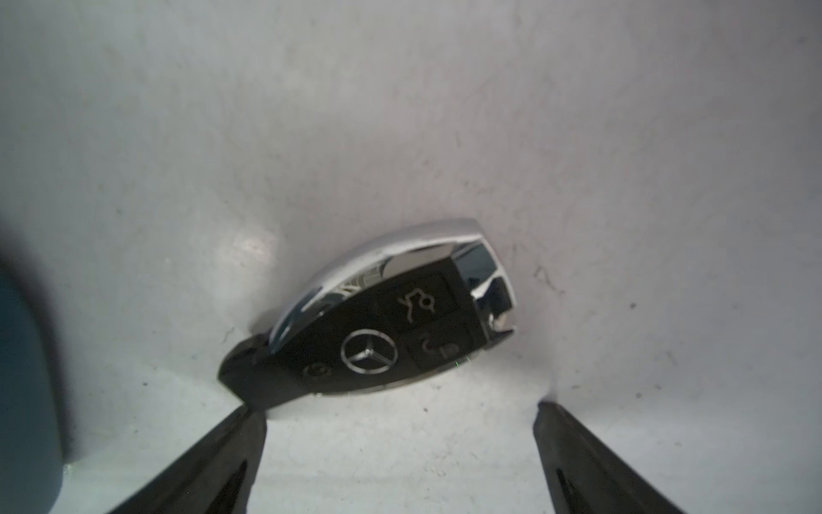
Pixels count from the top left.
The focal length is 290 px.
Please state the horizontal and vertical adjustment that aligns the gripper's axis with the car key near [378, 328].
0.6 centimeters left / 4.1 centimeters up.
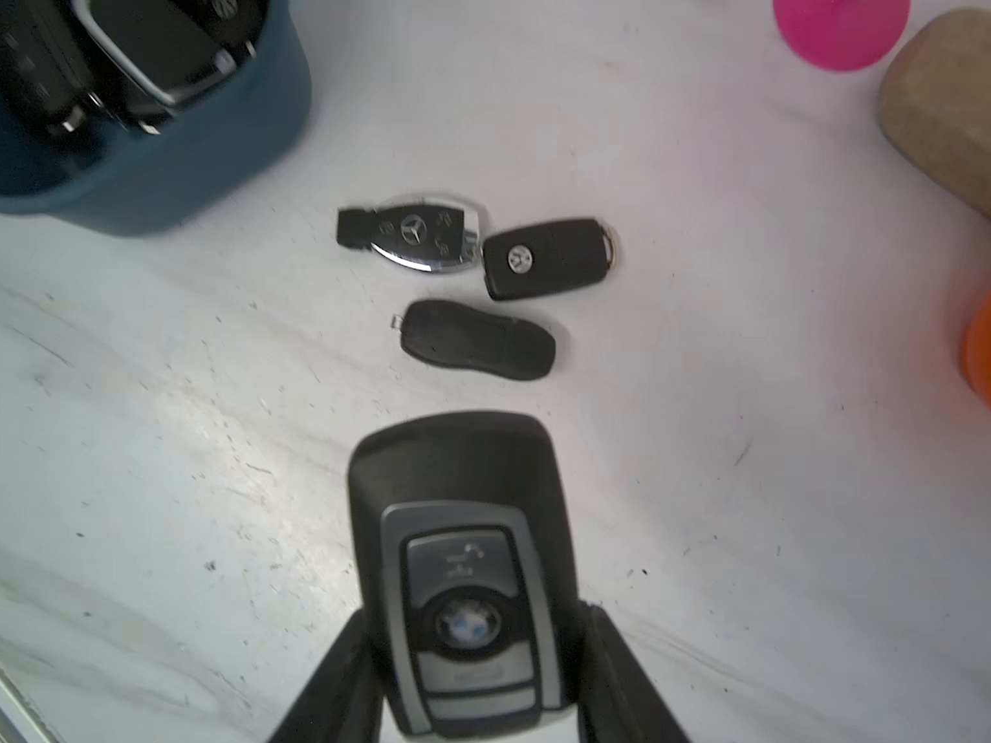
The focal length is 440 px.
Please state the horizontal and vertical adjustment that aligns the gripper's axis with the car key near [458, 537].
0.4 centimeters left / 3.5 centimeters up.
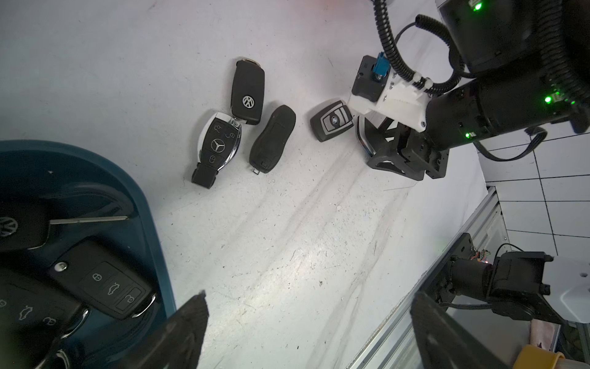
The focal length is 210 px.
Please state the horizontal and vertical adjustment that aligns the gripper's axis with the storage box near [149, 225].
10.0 centimeters left / 0.7 centimeters up.
